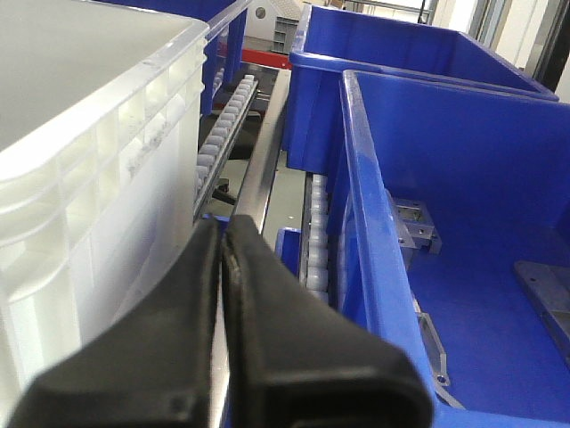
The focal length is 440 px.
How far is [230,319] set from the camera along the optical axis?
0.299 ft

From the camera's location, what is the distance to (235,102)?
2.893 ft

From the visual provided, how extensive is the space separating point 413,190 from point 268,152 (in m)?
0.217

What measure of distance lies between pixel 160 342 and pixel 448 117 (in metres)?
0.553

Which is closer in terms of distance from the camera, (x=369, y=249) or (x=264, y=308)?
(x=264, y=308)

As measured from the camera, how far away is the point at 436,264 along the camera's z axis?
0.504 meters

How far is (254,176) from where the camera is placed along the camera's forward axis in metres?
0.598

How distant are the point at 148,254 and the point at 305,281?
0.183m

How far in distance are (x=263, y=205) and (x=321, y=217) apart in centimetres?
7.5

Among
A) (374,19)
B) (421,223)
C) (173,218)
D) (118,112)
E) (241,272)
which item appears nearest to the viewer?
(241,272)

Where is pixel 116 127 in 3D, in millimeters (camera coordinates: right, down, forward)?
(-73, -31, 194)

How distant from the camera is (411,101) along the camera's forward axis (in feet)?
1.800

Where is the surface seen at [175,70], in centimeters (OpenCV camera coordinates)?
(-6.7, -8.1, 28.0)

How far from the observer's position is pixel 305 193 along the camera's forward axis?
61.6 cm

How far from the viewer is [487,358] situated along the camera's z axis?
15.48 inches

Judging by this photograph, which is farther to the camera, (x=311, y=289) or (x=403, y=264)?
(x=311, y=289)

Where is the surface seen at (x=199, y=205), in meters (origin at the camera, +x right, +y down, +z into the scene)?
(-0.101, 0.008, 0.538)

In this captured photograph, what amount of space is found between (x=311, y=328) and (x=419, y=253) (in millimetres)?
479

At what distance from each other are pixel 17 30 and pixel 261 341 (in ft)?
1.309

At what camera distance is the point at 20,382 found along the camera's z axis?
0.158 metres

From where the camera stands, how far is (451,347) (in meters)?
0.398

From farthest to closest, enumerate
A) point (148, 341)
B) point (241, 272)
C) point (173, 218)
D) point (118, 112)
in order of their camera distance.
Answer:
point (173, 218) > point (118, 112) > point (241, 272) > point (148, 341)

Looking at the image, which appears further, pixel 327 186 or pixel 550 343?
pixel 327 186
